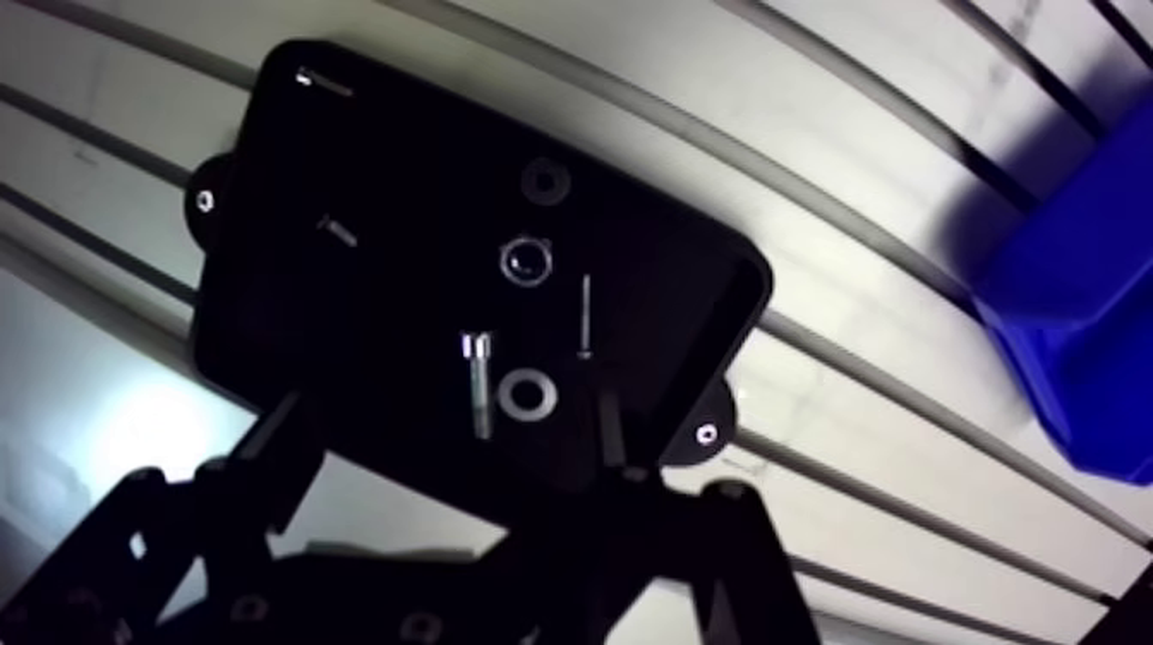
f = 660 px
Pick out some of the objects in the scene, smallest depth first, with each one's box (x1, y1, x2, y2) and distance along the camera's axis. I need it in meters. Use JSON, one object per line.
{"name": "small metal screw", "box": [230, 594, 269, 623], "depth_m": 0.081}
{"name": "blue plastic bin", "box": [975, 99, 1153, 484], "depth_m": 0.177}
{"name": "black tray", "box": [192, 41, 772, 516], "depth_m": 0.233}
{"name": "silver bolt", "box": [462, 333, 492, 441], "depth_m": 0.244}
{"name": "silver washer", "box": [498, 369, 559, 424], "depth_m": 0.258}

